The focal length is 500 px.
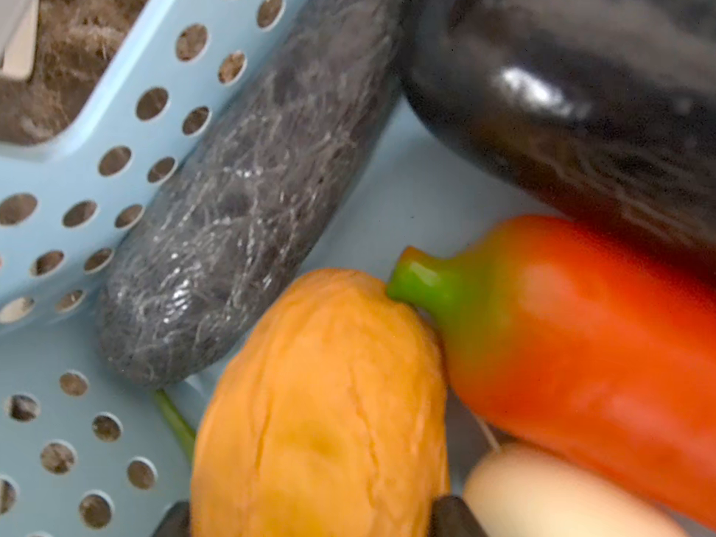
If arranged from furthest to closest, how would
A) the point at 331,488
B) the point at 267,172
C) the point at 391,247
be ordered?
the point at 391,247
the point at 267,172
the point at 331,488

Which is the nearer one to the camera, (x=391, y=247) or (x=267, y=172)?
(x=267, y=172)

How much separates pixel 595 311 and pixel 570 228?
0.052ft

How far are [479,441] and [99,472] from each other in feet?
0.299

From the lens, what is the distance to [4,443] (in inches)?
4.02

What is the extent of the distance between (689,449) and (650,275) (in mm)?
28

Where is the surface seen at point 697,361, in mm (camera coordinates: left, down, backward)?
(-56, 14, -88)

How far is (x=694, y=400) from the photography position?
0.088 metres

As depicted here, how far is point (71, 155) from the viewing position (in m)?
0.092

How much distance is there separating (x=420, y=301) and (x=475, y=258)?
1.3cm

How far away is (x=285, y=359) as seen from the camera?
0.280ft

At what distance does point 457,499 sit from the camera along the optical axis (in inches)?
3.60

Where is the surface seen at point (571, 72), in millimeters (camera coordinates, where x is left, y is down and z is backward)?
(-34, -30, -82)

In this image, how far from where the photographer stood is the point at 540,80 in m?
0.084

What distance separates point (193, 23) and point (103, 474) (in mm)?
98

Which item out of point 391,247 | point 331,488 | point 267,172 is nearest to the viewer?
point 331,488

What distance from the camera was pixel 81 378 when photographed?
0.126m

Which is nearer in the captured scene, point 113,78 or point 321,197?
point 113,78

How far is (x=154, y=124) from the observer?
102 mm

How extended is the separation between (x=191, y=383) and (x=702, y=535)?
129 millimetres

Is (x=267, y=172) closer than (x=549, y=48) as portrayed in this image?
No

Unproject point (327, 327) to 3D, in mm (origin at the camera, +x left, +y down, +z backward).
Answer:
(6, 10, -89)

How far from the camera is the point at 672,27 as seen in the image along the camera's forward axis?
3.11 inches
